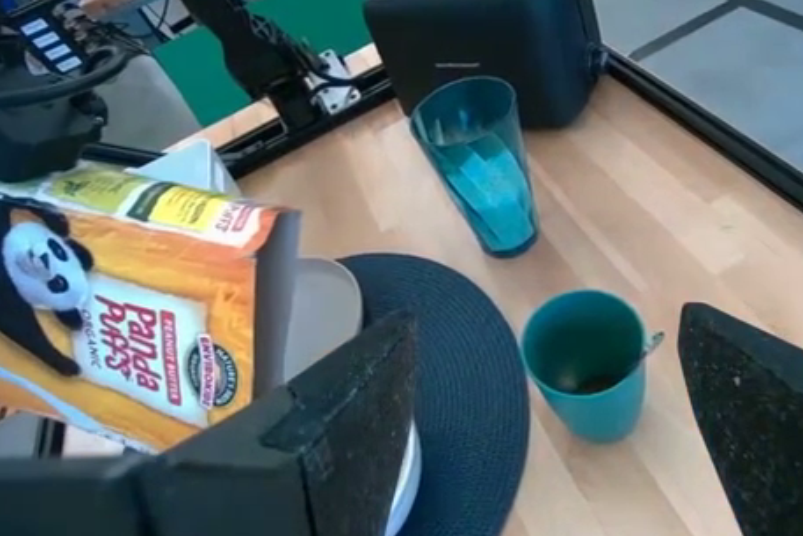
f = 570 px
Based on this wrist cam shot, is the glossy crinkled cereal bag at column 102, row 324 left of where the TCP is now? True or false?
true
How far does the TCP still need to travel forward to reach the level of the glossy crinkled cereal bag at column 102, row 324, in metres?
about 0.201 metres
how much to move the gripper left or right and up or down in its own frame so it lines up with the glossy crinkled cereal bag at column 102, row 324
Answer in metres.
left by 0.238 metres, down by 0.109 metres
